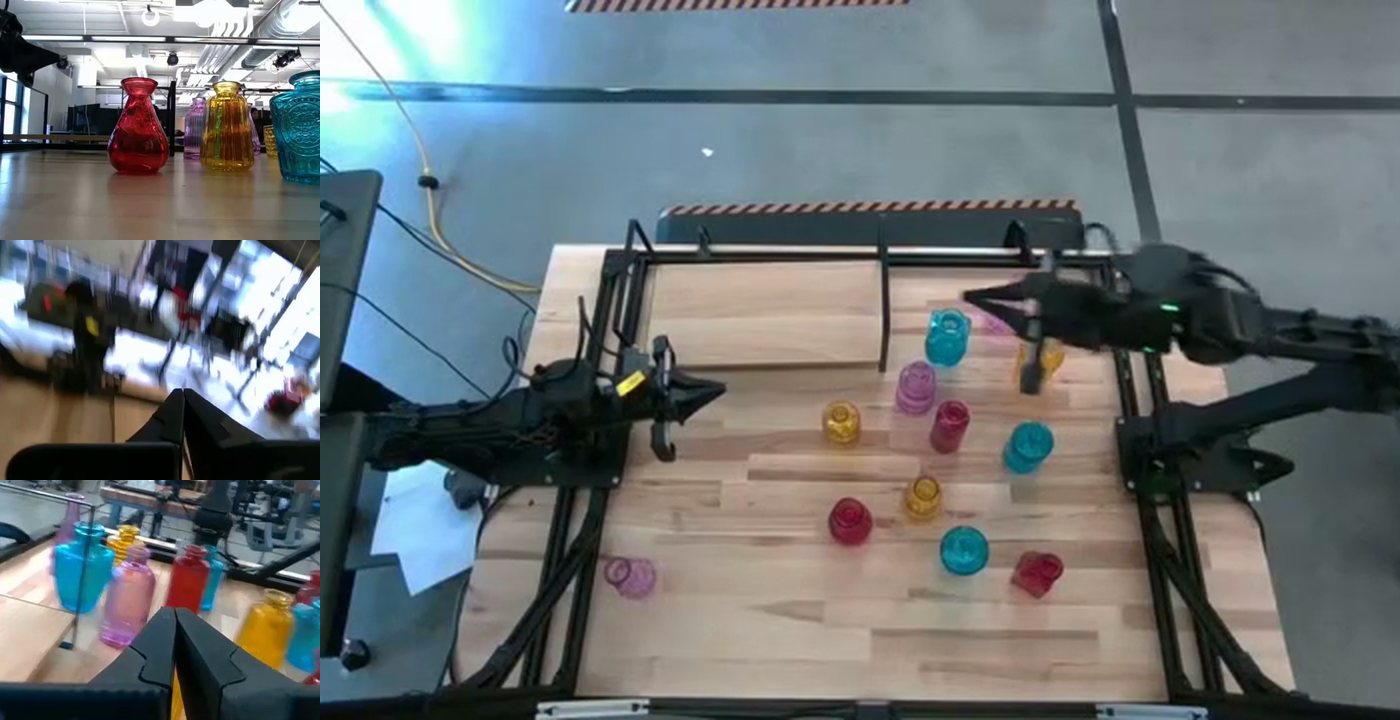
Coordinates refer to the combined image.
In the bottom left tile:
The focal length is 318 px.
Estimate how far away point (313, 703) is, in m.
0.035
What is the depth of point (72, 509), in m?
0.550
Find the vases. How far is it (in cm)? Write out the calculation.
Pixel: (130, 595)
Endpoints: (119, 648), (140, 544)
Apparent size = √((140 - 119)² + (648 - 544)²) = 106 px
Real size ≈ 13.6 cm
Distance from the camera = focal length × real size / apparent size = 318 × 13.6 / 106 = 40.8 cm
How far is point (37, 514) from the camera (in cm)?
410.9
